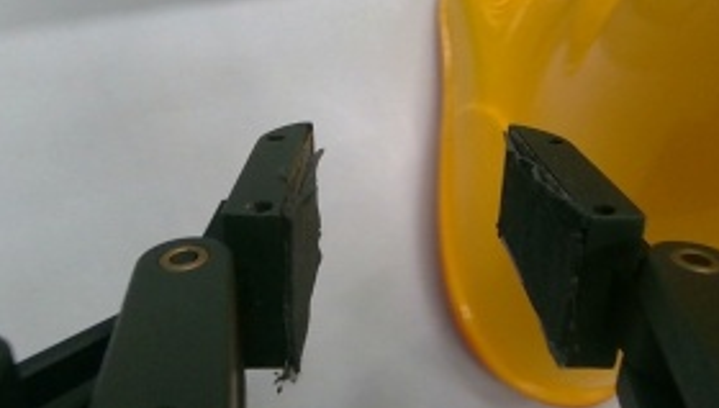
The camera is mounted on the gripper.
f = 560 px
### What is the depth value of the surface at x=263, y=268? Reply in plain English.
About 8.1 cm from the camera.

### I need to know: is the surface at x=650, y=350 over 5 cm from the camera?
yes

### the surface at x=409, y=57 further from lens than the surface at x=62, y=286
yes

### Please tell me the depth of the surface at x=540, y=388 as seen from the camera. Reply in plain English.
Depth: 15.5 cm.

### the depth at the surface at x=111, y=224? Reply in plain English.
That's 15.0 cm.

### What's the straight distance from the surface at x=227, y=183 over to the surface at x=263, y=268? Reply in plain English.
Close to 9.0 cm.

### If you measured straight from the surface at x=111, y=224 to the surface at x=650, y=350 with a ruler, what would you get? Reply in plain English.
That's roughly 13.1 cm.

